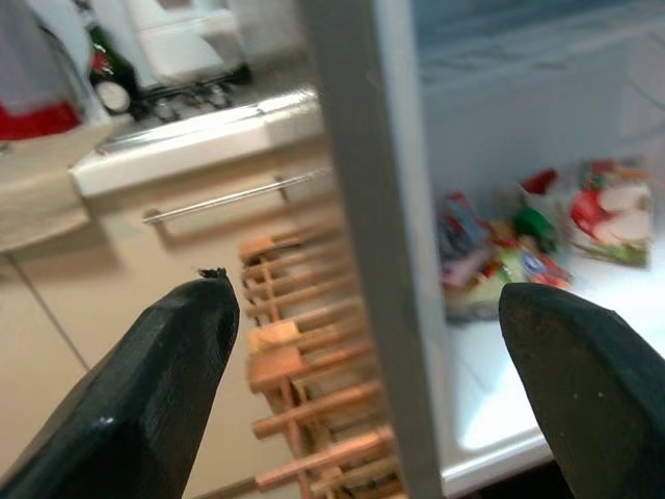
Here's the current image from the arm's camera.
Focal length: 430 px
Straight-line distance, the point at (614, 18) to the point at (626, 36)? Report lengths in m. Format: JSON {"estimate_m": 0.020}
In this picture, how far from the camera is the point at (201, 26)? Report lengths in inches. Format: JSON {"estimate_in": 30.2}
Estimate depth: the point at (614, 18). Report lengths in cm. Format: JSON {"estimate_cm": 36.5}
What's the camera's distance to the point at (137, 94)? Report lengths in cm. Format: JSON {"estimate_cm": 92.0}
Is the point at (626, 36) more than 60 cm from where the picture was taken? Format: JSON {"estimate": false}
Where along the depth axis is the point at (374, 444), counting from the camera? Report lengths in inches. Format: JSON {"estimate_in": 12.0}
